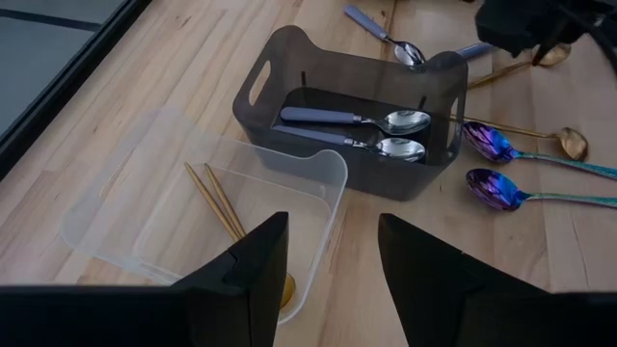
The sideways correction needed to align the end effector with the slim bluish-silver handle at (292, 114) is 3.2 cm to the left.
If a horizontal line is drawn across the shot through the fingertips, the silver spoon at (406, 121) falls above it.
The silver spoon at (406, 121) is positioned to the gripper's right.
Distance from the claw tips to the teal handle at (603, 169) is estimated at 35.0 cm.
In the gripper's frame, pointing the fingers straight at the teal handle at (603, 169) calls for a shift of 28.4 cm to the right and 4.4 cm down.
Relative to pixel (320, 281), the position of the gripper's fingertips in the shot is higher.
